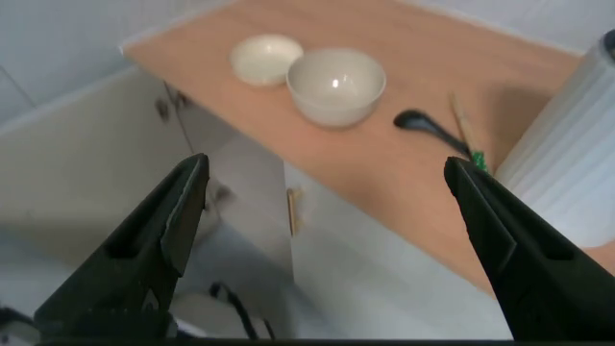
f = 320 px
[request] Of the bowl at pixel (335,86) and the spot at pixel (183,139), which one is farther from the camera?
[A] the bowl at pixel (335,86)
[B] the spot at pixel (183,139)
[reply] B
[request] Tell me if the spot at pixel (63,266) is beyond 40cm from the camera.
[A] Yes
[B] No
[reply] A
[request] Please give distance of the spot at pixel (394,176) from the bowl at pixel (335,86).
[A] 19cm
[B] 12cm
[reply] A
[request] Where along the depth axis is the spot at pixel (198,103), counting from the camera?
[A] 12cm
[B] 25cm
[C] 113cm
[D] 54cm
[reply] D
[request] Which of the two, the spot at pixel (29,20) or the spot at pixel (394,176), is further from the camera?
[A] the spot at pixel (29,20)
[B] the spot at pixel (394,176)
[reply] A
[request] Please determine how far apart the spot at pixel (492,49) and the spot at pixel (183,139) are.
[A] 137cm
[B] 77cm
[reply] B
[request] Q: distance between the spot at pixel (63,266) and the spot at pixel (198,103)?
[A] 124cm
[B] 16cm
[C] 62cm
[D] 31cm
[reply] C
